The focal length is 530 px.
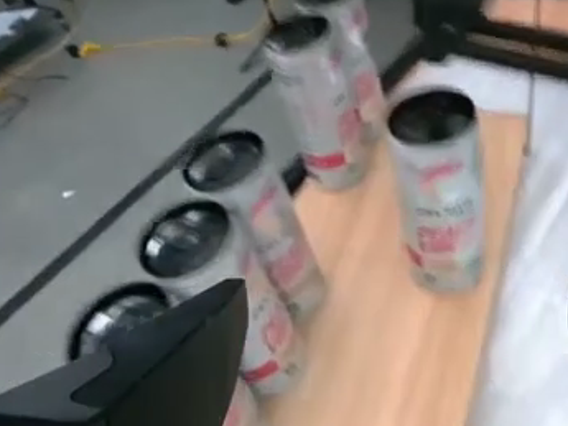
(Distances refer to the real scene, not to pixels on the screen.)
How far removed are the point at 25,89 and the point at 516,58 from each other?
2678 mm

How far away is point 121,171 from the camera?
6.955 feet

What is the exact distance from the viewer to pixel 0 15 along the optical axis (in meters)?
3.081

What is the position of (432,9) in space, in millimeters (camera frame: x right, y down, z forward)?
(66, -90, 227)

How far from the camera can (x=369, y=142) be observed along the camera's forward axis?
528 millimetres

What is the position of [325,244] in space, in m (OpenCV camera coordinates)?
(0.037, 0.027, 0.467)

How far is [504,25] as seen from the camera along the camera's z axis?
65.8 cm

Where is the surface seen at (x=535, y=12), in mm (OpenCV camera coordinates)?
(339, -271, 673)

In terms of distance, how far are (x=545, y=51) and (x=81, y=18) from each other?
3083mm

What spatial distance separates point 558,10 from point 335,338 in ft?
1.815

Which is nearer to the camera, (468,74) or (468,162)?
(468,162)

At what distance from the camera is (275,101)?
2.161 metres

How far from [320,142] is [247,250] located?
18.1 cm

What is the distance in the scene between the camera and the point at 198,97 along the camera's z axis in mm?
2333

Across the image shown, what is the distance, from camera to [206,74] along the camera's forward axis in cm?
244.1

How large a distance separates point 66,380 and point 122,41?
304.4 cm

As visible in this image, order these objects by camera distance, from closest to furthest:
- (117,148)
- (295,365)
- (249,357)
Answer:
(249,357) → (295,365) → (117,148)

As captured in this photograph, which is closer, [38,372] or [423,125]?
[423,125]

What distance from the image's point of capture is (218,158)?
1.114 feet

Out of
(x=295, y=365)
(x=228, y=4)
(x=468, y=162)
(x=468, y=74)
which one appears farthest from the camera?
(x=228, y=4)

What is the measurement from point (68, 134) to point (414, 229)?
2.304m

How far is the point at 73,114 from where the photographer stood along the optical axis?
2493 millimetres
